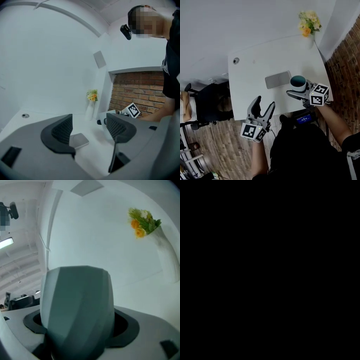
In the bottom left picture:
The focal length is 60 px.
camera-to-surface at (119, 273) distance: 46.8 cm.
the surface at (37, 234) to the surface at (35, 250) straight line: 102.1 cm.
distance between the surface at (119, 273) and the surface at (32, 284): 636.9 cm.
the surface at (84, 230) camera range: 51.2 cm.
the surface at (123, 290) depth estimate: 48.8 cm.
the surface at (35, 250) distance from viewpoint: 199.2 cm.
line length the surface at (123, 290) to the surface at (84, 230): 65.9 cm.
